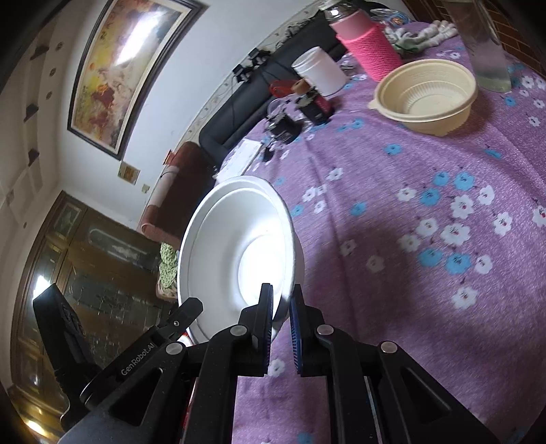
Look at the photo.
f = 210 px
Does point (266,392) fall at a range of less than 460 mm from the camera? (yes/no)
Yes.

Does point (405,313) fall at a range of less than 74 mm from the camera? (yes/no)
No.

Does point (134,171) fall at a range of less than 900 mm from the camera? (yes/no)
No.

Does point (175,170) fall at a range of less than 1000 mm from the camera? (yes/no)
No.

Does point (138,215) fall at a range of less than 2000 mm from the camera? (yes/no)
No.

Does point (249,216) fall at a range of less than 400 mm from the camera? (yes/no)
Yes.

